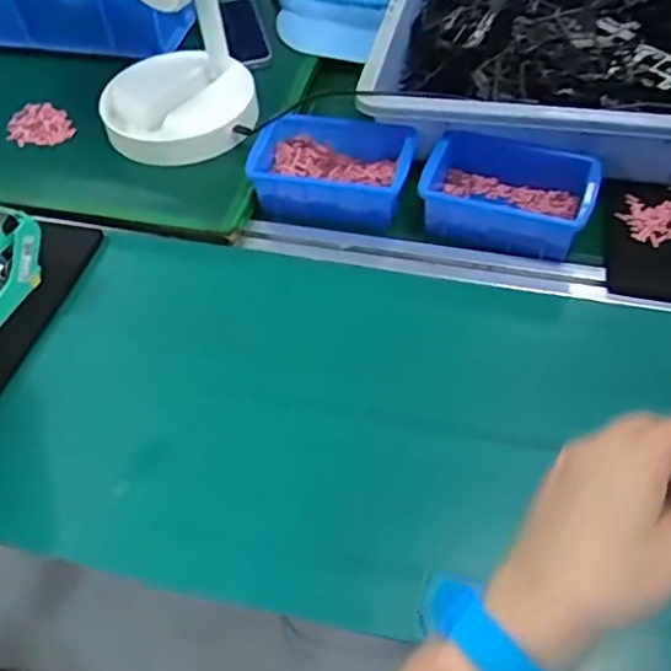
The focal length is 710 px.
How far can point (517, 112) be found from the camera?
59.0 cm

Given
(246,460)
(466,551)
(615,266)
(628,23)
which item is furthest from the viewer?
(628,23)

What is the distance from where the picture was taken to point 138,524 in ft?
1.571

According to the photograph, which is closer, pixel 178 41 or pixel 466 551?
pixel 466 551

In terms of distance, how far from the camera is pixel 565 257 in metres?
0.591

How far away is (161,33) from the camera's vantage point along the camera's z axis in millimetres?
776

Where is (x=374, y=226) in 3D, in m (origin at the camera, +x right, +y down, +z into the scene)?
(0.037, -0.103, 0.668)

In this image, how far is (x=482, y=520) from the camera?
476mm

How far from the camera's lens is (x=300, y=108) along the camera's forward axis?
0.672 meters

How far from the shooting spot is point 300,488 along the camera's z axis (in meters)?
0.506

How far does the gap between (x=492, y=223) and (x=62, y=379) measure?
382 millimetres

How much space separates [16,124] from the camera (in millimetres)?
755

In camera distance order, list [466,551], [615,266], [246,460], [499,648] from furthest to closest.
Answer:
[615,266]
[246,460]
[466,551]
[499,648]

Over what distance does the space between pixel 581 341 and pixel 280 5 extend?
1.787 feet

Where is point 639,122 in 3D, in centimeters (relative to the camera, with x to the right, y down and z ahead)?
(24.3, -17.0, 56.5)

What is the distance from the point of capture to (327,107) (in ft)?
2.172

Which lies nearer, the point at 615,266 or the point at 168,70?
the point at 615,266

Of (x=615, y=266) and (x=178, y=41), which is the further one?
(x=178, y=41)

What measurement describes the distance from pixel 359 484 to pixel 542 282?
0.758 feet

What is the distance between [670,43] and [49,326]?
598 millimetres

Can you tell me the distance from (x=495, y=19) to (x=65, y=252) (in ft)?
1.507

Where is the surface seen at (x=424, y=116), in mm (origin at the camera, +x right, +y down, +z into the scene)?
(79, -194, 624)

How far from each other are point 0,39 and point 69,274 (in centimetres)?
38.9
